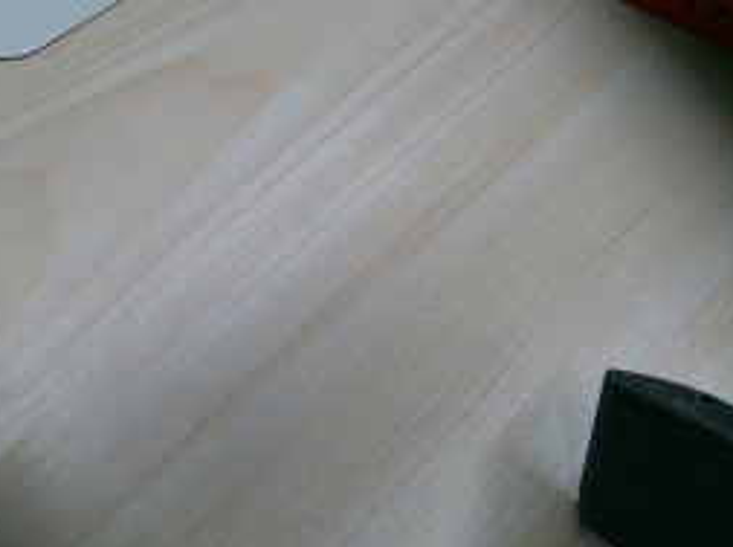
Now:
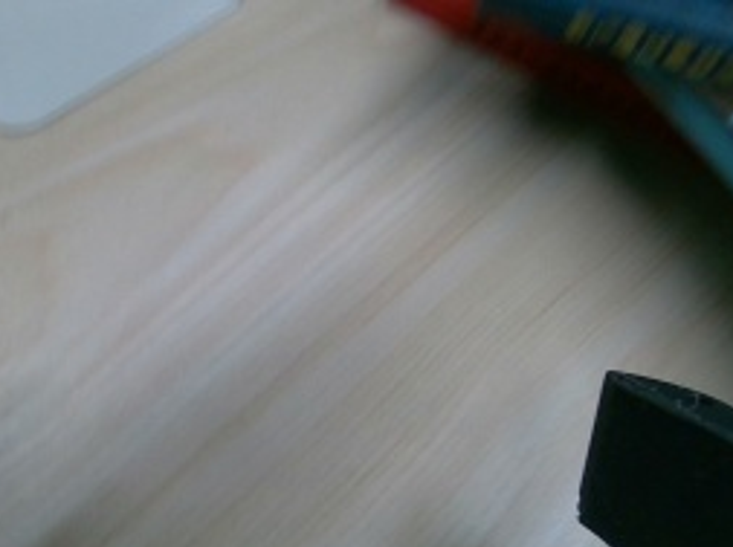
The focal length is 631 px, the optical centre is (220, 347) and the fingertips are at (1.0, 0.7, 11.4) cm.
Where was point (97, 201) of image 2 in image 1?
[99, 130]
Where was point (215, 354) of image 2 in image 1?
[238, 295]
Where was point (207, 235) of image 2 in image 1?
[225, 164]
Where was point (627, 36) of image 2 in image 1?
out of view
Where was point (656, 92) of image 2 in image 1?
out of view
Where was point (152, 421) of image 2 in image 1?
[166, 370]
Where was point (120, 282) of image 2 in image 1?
[127, 217]
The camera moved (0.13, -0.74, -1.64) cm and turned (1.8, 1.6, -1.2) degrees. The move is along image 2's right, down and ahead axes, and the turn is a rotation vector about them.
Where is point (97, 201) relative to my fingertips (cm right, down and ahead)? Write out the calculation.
Same point in image 1: (99, 130)
Lens distortion: small
With the camera's turn undone = (99, 130) rotated by (-1.8, -1.6, 1.2) degrees = (86, 148)
Disparity in y = 148 − 201 = -53 px
Pixels from centre = 148 − 347 = -199 px
Depth = (focal length × move down − pixels from centre × move ahead) ÷ disparity = (631 × (-0.74) − (-199) × (-1.64)) ÷ (-53) = (-466.94 − 326.36) ÷ (-53) = -793.3 ÷ (-53) = 15.0 cm
Right of the camera = (x − centre x) × depth ÷ focal length = (97 − 220) × 15.0 ÷ 631 = -2.9 cm
Down from the camera = (y − centre y) × depth ÷ focal length = (201 − 347) × 15.0 ÷ 631 = -3.5 cm
Offset = (right, down, depth) − fingertips = (-2.9, -3.5, 15.0) − (1.0, 0.7, 11.4) = (-3.9, -4.2, 3.6) cm
Between the fingers? no
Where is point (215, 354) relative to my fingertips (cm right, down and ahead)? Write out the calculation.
Same point in image 1: (238, 295)
Lens distortion: small
With the camera's turn undone = (238, 295) rotated by (-1.8, -1.6, 1.2) degrees = (221, 315)
Disparity in y = 315 − 354 = -39 px
Pixels from centre = 315 − 347 = -32 px
Depth = (focal length × move down − pixels from centre × move ahead) ÷ disparity = (631 × (-0.74) − (-32) × (-1.64)) ÷ (-39) = (-466.94 − 52.48) ÷ (-39) = -519.42 ÷ (-39) = 13.3 cm
Right of the camera = (x − centre x) × depth ÷ focal length = (215 − 220) × 13.3 ÷ 631 = -0.1 cm
Down from the camera = (y − centre y) × depth ÷ focal length = (354 − 347) × 13.3 ÷ 631 = 0.1 cm
Offset = (right, down, depth) − fingertips = (-0.1, 0.1, 13.3) − (1.0, 0.7, 11.4) = (-1.1, -0.6, 1.9) cm
Between the fingers? no
